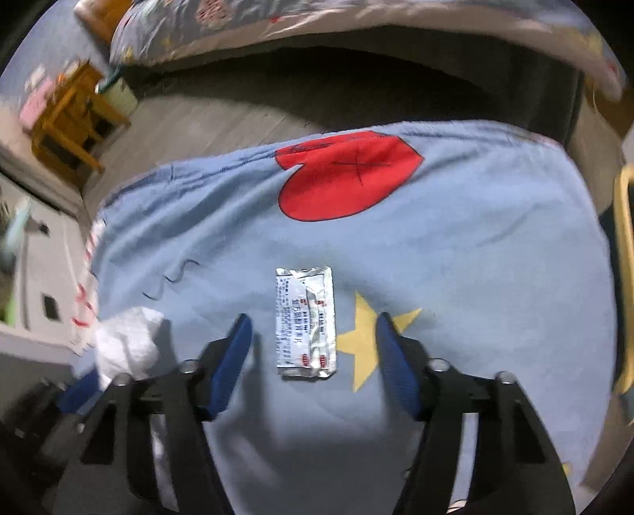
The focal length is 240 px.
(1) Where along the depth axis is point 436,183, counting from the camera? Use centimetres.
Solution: Around 13.2 cm.
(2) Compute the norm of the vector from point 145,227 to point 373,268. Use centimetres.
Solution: Around 18.0 cm.
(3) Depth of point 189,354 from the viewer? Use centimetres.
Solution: Around 13.8 cm.
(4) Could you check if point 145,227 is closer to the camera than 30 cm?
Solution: Yes.
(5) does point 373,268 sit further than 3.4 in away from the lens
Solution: Yes.
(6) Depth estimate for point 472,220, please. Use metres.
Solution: Around 0.122 m.
